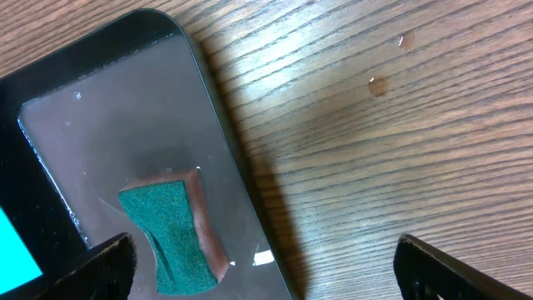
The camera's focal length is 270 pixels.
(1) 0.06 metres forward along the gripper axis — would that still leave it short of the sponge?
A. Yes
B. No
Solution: A
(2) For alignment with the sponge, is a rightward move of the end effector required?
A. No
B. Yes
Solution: A
